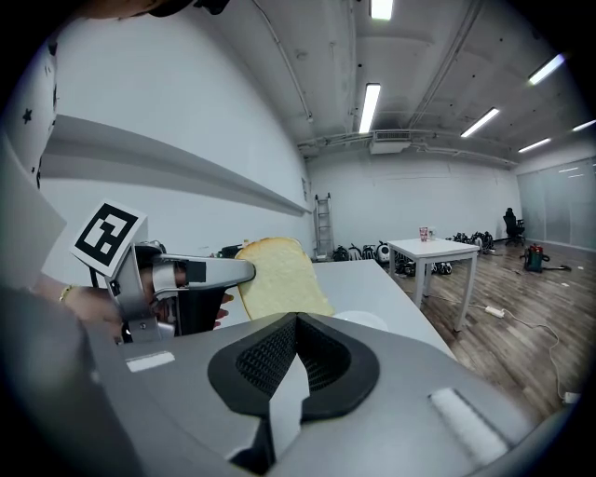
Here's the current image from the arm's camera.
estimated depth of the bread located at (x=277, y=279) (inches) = 7.1
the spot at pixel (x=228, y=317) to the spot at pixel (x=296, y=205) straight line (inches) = 85.8
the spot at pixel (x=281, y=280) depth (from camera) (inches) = 7.1
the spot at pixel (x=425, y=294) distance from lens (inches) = 56.2
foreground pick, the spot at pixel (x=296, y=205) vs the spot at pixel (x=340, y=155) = spot at pixel (x=296, y=205)
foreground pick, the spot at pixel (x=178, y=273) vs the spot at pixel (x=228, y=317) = spot at pixel (x=178, y=273)
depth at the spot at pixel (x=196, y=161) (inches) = 24.4
